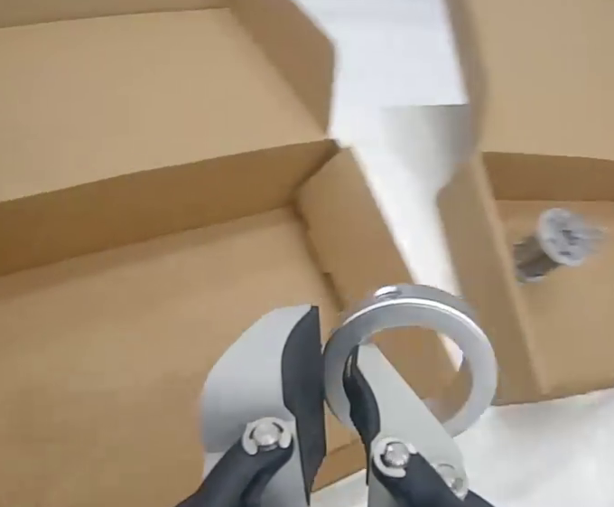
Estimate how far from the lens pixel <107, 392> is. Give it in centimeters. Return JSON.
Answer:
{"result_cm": 28.8}
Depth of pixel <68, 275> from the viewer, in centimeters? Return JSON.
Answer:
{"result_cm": 31.6}
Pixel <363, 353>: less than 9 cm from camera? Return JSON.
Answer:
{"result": false}
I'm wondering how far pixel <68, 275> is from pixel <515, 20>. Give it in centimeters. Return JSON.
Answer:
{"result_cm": 44.4}
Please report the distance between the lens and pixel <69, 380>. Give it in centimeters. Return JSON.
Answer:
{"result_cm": 28.5}
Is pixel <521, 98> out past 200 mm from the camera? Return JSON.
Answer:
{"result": true}
